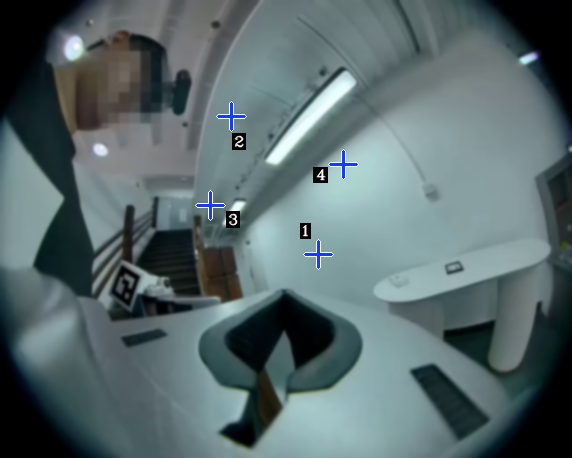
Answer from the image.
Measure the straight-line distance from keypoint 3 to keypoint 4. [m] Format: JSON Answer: {"answer_m": 2.45}
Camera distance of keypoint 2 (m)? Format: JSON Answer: {"answer_m": 0.87}
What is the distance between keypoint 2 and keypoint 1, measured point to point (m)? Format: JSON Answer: {"answer_m": 1.71}
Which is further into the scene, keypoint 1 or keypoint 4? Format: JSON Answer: {"answer": "keypoint 1"}
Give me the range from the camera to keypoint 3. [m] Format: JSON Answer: {"answer_m": 2.48}
